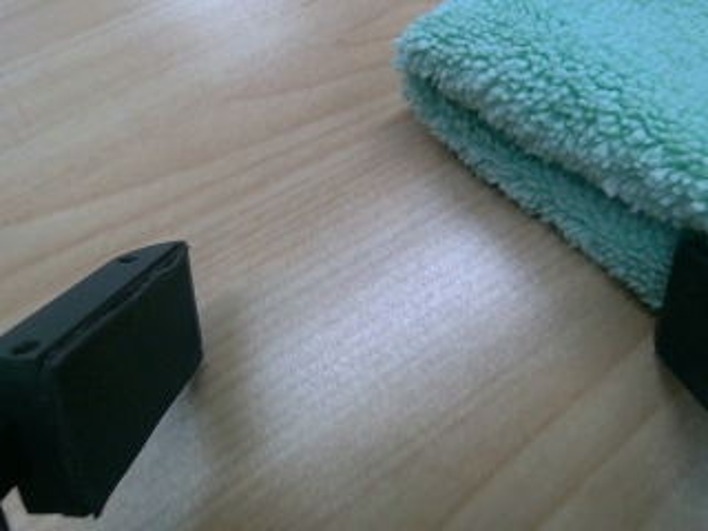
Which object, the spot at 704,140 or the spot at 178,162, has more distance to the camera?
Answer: The spot at 178,162
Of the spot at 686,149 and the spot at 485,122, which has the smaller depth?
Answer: The spot at 686,149
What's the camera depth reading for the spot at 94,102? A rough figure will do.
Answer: ~13 cm
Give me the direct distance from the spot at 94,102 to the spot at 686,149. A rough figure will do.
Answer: ~14 cm
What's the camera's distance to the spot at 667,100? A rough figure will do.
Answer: ~8 cm
